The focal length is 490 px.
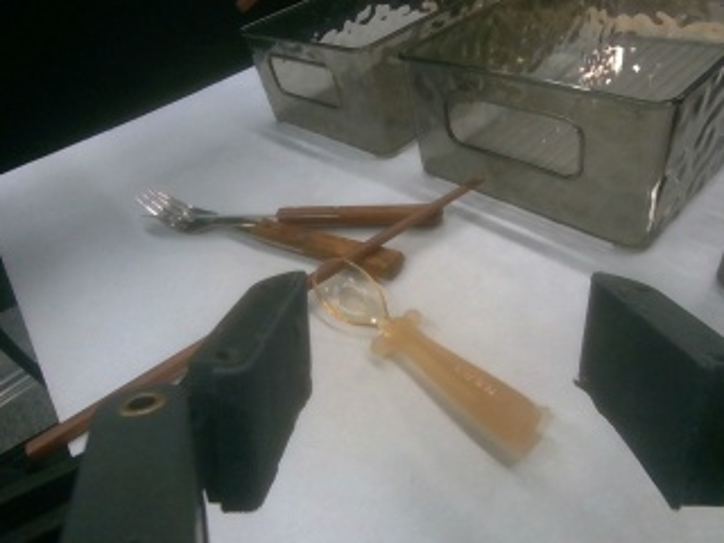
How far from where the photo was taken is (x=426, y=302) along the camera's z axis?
0.237 m

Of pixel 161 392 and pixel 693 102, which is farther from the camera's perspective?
pixel 693 102

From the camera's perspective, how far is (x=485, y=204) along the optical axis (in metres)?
0.280

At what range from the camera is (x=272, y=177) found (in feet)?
1.193

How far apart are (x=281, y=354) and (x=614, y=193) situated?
0.190 m

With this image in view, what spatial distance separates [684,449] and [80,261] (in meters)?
0.359

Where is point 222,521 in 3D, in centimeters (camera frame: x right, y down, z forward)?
(-5.0, 9.0, 18.1)

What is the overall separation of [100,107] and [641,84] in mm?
834

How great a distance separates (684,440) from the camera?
6.8 cm

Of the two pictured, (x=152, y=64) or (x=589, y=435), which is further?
(x=152, y=64)

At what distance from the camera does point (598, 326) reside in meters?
0.092

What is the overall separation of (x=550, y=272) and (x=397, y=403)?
9.9 cm

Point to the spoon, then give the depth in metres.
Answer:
[467, 397], 0.181 metres

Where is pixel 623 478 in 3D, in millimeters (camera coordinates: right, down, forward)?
(87, 69, 157)

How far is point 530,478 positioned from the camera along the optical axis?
164 millimetres

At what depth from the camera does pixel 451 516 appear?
0.162 metres

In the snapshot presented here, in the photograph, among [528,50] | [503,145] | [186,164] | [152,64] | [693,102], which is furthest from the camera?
[152,64]

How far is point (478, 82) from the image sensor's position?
9.34 inches
